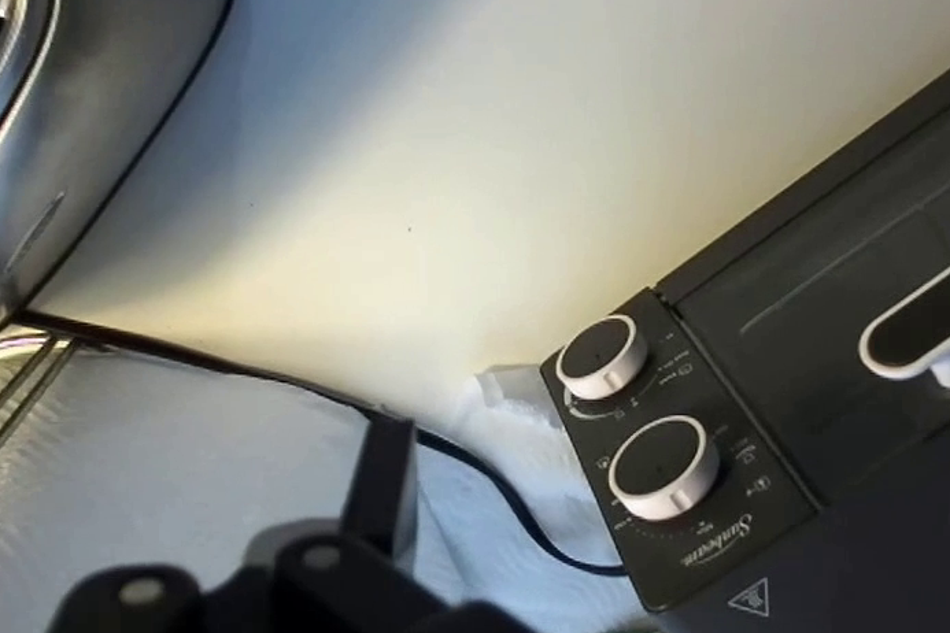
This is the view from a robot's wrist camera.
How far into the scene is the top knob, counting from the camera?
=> 0.442 m
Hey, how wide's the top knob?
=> 0.041 m
